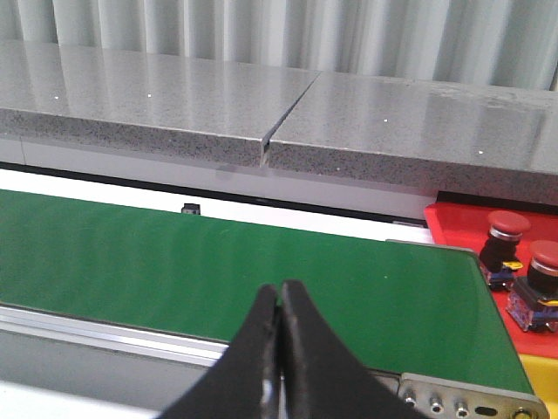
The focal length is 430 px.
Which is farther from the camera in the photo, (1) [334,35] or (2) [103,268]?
(1) [334,35]

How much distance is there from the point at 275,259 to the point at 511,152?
38.0cm

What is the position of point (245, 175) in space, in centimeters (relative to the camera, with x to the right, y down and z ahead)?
(-4.2, -3.3, 57.6)

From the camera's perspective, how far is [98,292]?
29.5 centimetres

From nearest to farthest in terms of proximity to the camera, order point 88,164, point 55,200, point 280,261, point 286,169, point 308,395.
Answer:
point 308,395 < point 280,261 < point 55,200 < point 286,169 < point 88,164

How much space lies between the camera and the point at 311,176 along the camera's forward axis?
557 mm

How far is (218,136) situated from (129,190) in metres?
0.158

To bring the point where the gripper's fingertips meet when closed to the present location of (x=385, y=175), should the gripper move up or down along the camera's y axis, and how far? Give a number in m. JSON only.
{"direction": "up", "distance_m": 0.061}

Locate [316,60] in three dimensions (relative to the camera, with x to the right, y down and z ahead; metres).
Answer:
(0.104, -0.364, 1.130)

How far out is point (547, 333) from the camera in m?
0.381

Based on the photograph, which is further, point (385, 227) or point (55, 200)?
point (385, 227)

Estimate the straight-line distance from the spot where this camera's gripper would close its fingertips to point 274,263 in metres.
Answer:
0.223

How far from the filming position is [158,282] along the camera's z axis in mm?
309

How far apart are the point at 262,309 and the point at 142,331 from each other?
195 mm

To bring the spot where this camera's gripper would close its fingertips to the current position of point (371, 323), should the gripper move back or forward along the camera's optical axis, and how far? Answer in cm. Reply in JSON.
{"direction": "forward", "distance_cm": 16.8}

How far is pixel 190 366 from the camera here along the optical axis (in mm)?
268

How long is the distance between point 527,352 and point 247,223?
243mm

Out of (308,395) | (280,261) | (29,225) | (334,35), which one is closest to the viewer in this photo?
(308,395)

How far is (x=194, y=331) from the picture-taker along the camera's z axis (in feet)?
0.880

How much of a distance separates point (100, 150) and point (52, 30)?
837mm

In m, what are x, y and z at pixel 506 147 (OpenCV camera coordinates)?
(0.305, -0.069, 0.574)

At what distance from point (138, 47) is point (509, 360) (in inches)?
47.23

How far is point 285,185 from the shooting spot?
0.572 m

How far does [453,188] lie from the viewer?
0.515 meters

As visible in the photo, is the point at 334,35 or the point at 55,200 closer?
the point at 55,200

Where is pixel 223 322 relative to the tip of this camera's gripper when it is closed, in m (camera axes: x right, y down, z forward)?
(-0.037, 0.047, 0.159)

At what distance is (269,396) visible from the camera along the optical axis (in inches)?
2.63
